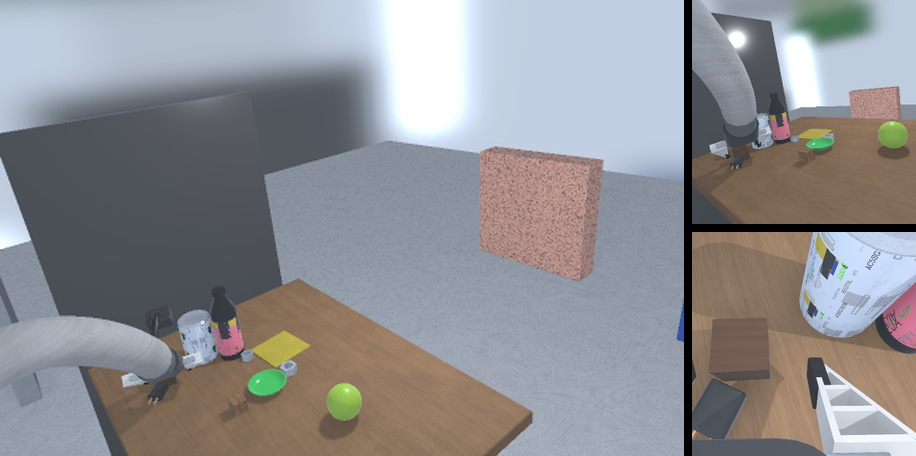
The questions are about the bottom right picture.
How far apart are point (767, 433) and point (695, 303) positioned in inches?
5.31

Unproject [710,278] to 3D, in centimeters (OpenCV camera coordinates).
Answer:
(-9.3, -6.5, 19.2)

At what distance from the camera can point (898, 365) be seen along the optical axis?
189 millimetres

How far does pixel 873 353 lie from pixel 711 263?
0.184 meters

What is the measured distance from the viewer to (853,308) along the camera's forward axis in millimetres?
136

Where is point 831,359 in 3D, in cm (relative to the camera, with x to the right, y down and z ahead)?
(2.4, 1.4, 18.2)

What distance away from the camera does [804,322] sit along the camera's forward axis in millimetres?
191

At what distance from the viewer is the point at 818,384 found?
0.114 metres

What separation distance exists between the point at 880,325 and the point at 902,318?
0.030 metres

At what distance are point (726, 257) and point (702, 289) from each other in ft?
0.142

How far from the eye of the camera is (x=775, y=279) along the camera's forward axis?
0.663 ft

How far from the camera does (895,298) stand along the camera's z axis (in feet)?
0.441

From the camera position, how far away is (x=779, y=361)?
17.5cm

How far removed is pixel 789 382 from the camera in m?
0.170

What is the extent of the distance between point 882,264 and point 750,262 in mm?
151

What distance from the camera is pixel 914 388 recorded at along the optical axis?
184mm

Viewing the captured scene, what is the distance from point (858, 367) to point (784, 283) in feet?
0.359

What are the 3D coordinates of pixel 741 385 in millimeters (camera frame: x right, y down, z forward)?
(-52, 35, 164)
